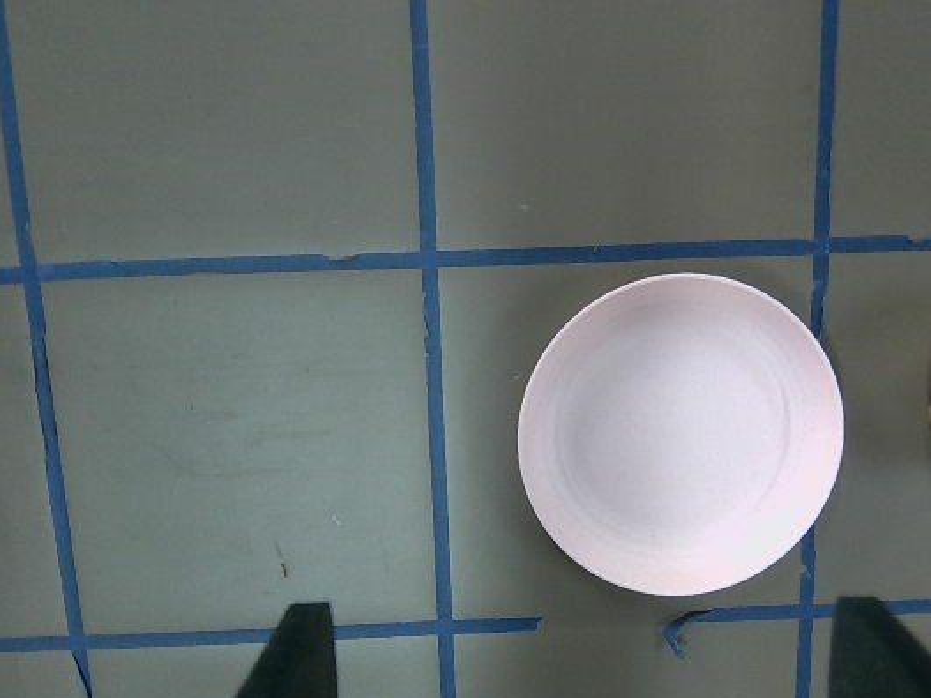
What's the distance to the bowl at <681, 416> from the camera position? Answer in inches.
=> 20.4
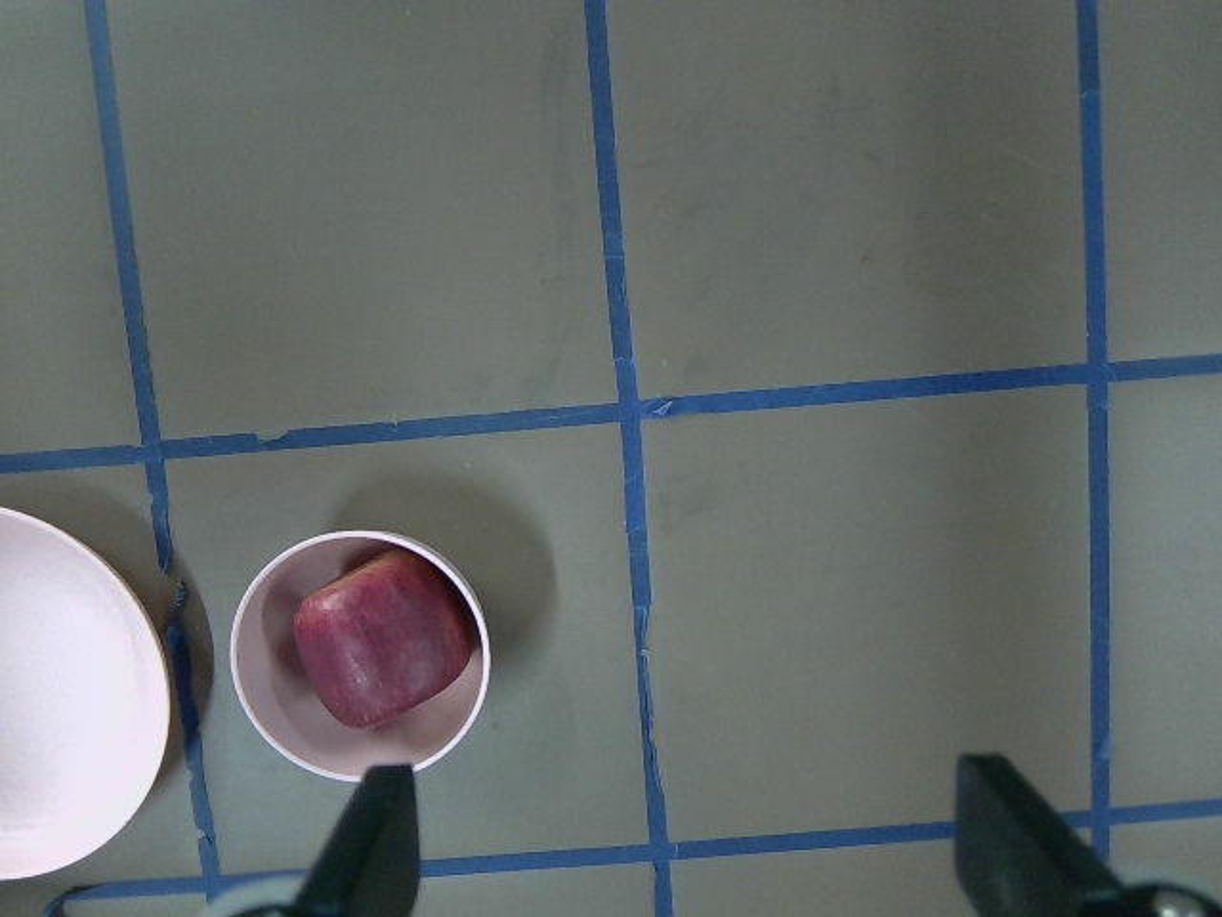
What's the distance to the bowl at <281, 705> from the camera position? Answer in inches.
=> 16.5
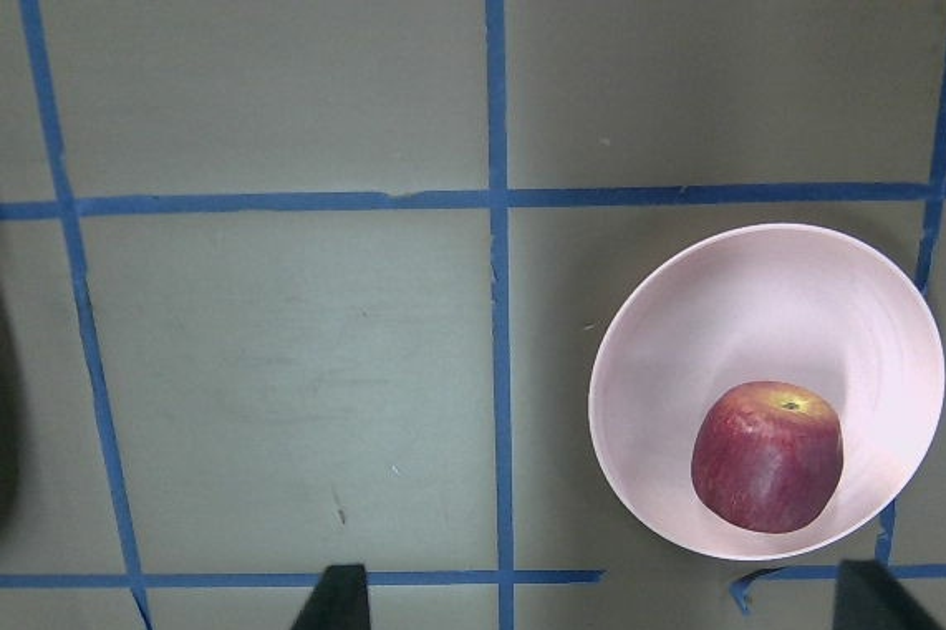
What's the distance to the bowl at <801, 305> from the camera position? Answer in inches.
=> 17.2
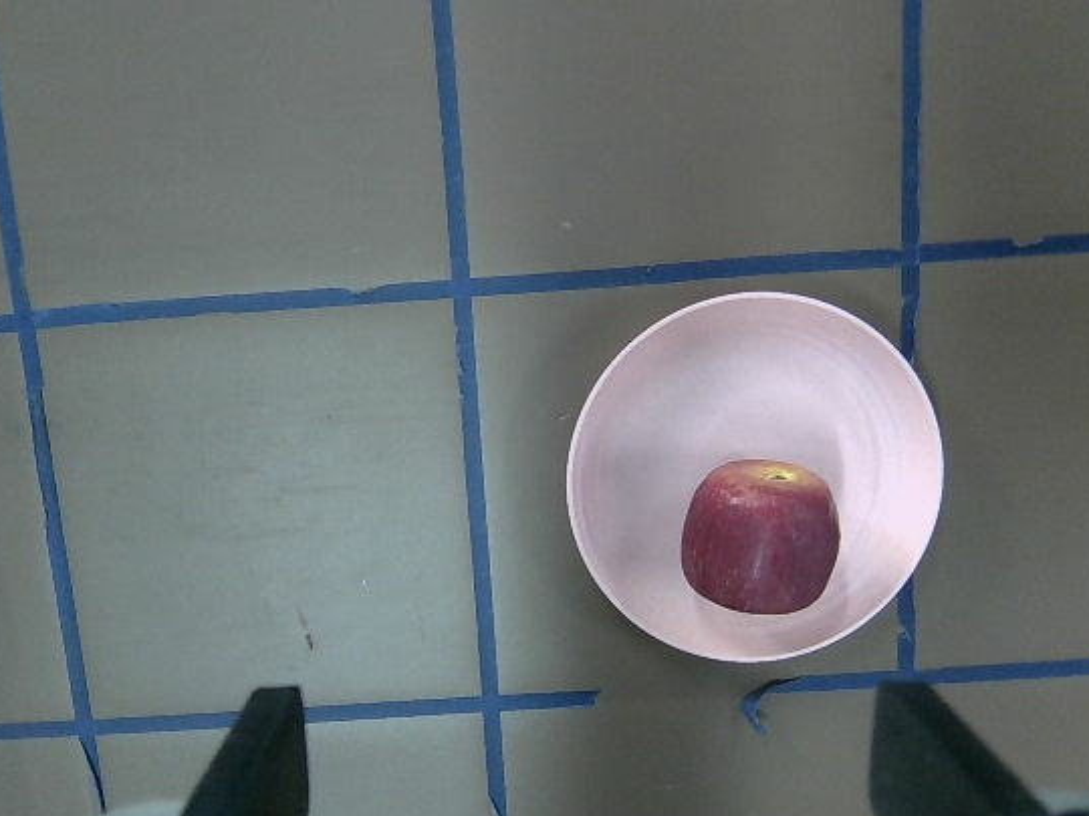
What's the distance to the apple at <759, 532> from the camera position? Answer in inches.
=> 17.6
